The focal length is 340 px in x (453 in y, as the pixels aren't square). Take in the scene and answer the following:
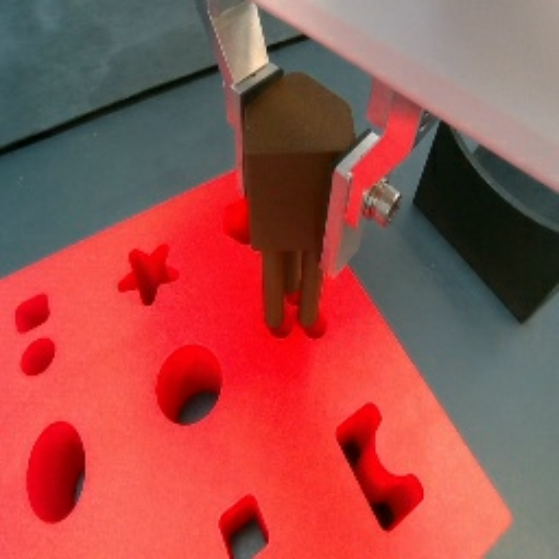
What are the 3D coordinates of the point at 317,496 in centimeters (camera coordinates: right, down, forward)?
(2.1, 7.6, 16.0)

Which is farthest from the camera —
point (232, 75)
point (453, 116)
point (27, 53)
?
point (27, 53)

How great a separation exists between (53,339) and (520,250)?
31.1 cm

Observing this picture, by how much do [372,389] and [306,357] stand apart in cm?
3.7

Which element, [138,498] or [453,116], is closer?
[453,116]

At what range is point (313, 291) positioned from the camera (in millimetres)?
169

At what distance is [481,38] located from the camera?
0.197 feet

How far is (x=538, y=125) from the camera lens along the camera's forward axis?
5.9 cm

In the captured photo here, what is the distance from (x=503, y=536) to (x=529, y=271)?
0.13 m

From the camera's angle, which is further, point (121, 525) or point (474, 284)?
point (474, 284)

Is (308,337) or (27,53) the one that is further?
(27,53)

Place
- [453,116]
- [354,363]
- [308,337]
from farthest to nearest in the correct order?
[308,337]
[354,363]
[453,116]

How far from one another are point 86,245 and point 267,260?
0.14m

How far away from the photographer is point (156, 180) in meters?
0.33

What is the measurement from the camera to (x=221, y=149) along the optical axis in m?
0.35

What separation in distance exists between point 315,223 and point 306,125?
28mm

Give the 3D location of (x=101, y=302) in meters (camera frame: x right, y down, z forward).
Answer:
(-0.104, 0.009, 0.206)

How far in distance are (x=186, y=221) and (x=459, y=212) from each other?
0.712 feet

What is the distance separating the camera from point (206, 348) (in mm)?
194

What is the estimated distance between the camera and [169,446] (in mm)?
169

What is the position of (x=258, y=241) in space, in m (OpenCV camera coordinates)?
(-0.006, -0.012, 0.140)

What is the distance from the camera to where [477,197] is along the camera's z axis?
0.851 ft

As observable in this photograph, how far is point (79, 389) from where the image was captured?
7.14 inches
